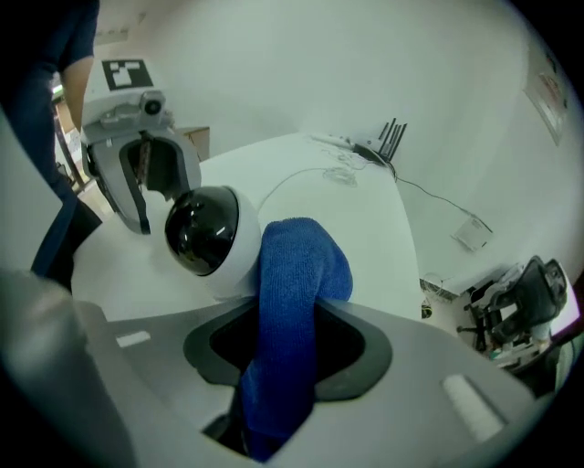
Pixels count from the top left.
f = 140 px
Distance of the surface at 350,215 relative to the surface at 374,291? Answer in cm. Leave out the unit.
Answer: 15.3
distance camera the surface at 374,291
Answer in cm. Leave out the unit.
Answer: 16.3
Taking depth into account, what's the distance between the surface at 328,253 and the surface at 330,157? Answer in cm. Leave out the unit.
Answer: 50.8
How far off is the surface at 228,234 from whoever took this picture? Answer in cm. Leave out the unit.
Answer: 7.8
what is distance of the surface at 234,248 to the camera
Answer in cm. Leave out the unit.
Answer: 8.1
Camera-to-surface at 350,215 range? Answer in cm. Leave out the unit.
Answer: 26.5
